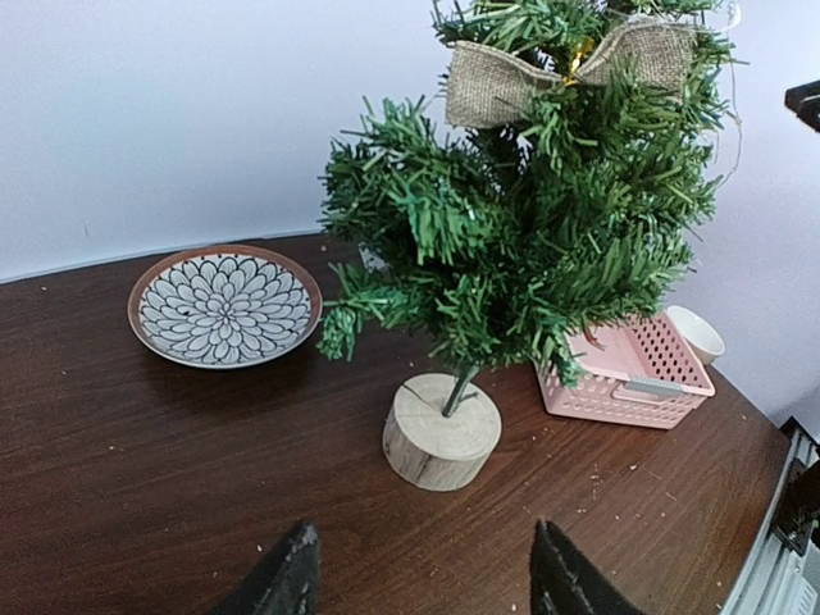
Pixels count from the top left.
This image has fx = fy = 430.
**Question:** The pink perforated basket near column 664, row 387 would linger in the frame longest under a pan in which direction, left or right?
**Answer:** Right.

**Question:** If I flick the pink perforated basket near column 664, row 387 sideways toward whichever left-or-right border of the image is farthest, does it go left or right?
**Answer:** Left.

